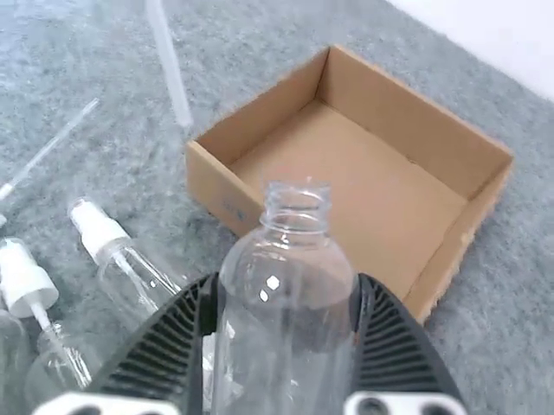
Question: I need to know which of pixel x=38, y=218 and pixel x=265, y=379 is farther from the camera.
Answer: pixel x=38, y=218

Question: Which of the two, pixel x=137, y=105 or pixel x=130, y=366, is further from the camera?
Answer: pixel x=137, y=105

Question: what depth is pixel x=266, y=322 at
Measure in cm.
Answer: 11.2 centimeters

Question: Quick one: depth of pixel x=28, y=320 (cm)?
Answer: 20.1 centimeters

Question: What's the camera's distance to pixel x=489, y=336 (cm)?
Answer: 23.7 centimeters

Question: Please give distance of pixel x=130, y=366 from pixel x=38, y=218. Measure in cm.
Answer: 18.5 centimeters

